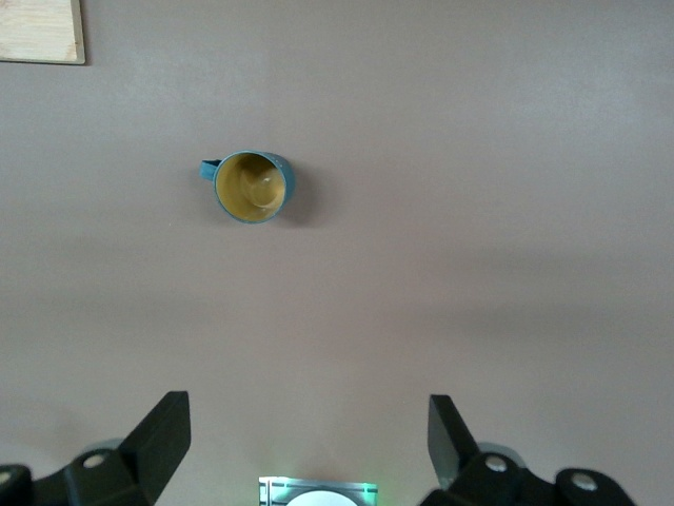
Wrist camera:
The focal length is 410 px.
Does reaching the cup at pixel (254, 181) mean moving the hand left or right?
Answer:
Left.
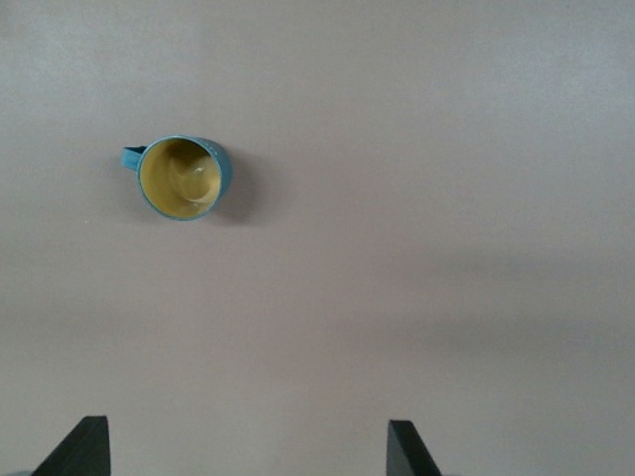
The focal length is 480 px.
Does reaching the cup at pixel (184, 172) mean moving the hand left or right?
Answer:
Left.
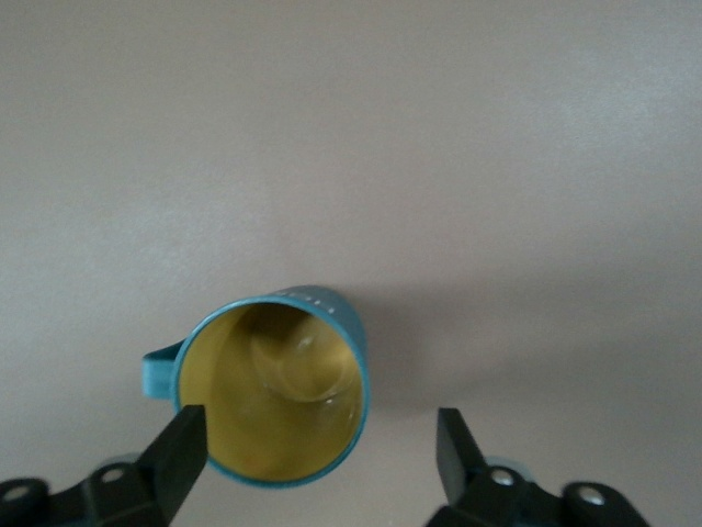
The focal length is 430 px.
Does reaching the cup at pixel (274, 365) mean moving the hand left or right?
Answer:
Left.
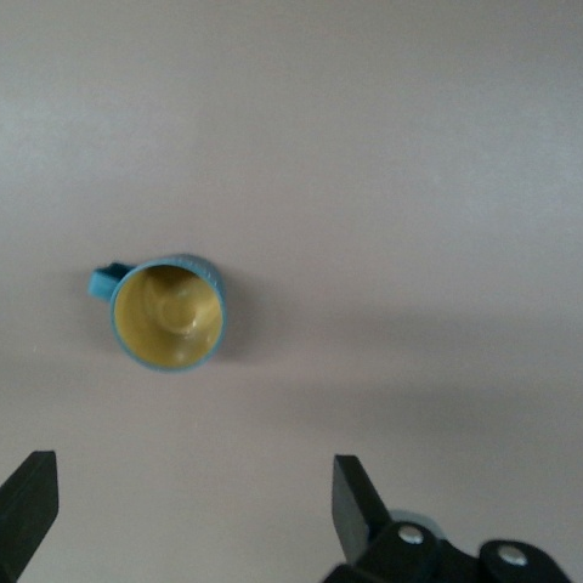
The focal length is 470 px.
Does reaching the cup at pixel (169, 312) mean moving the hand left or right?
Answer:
Left.
